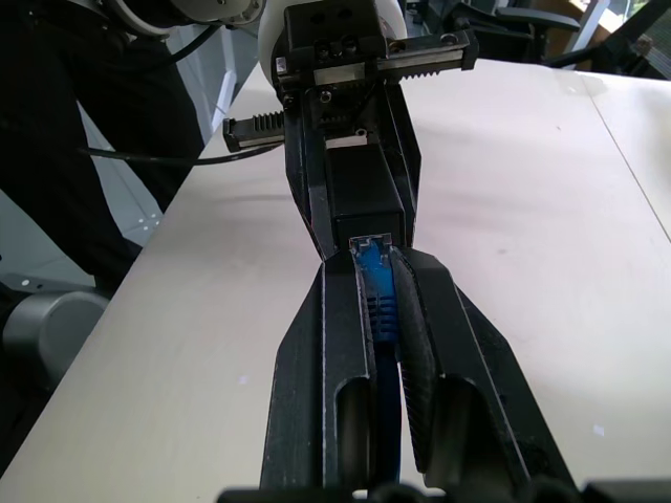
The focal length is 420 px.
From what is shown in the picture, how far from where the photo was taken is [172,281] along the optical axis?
26.8cm

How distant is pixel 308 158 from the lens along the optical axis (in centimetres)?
13.1

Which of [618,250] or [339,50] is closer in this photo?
[339,50]

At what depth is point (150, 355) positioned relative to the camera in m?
0.229

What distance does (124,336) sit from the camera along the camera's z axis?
0.238 metres

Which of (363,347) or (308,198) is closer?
(363,347)

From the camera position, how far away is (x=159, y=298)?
10.15 inches

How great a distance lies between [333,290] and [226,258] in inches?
8.56

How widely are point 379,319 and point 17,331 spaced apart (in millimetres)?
363

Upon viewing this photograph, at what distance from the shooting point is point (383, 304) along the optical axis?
0.270 ft

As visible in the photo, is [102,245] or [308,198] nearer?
[308,198]

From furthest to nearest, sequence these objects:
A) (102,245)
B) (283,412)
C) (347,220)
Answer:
(102,245) → (347,220) → (283,412)

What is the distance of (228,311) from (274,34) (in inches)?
6.19

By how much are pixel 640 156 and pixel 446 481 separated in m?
0.475

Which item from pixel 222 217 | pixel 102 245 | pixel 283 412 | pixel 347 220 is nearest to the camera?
pixel 283 412

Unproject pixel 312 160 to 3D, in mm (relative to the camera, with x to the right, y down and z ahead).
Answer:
(-5, -28, 130)

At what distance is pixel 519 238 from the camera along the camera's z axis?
32.1 cm

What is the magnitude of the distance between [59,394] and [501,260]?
289 mm

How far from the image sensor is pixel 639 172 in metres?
0.395

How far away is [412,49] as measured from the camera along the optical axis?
14.2 centimetres

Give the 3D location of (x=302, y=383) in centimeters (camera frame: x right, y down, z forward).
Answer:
(-0.4, 2.0, 6.2)

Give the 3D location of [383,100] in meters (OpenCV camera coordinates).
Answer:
(0.019, -0.053, 0.145)
